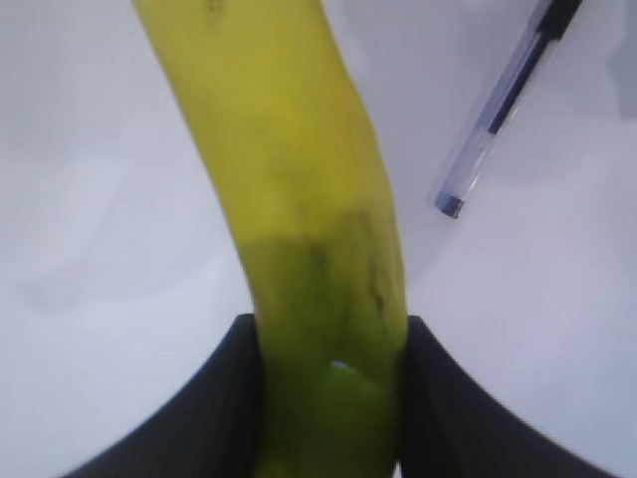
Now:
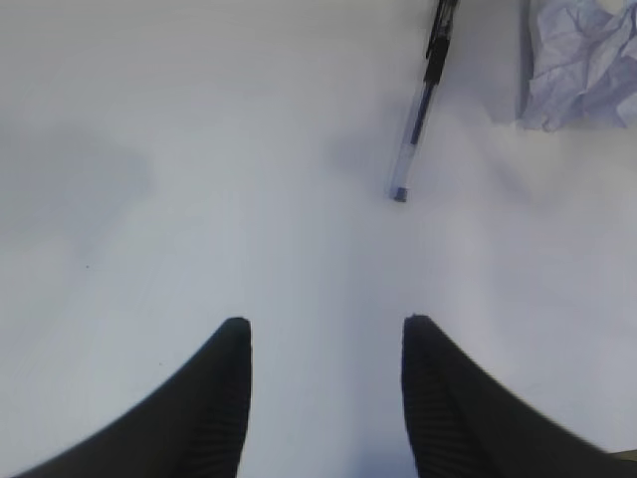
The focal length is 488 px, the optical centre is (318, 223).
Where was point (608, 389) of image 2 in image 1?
out of view
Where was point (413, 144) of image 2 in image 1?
[492, 133]
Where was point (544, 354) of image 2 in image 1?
[588, 439]
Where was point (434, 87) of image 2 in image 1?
[550, 43]
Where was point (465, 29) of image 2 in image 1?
out of view
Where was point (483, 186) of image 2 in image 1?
[578, 212]
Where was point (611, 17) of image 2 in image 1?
out of view
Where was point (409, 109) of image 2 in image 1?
[501, 73]
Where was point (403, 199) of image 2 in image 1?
[454, 215]
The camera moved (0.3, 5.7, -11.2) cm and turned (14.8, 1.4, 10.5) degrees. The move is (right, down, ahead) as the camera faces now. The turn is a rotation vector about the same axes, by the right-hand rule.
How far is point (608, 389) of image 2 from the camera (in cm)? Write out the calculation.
Match in image 1: out of view, so can't triangulate
Depth by eye ≈ 33.9 cm
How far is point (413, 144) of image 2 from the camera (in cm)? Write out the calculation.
Match in image 1: (492, 133)
Lens distortion: small
With the camera's turn undone = (492, 133) rotated by (-14.8, -1.4, -10.5) degrees = (468, 231)
Shift in y = 231 - 144 = 87 px
Pixels from centre = 231 - 223 = 8 px
Depth = (focal length · move down - pixels from centre · move ahead) / shift = (488 · 5.7 - 8 · (-11.2)) / 87 = (2781.6 - (-89.6)) / 87 = 2871.2 / 87 = 33.0 cm
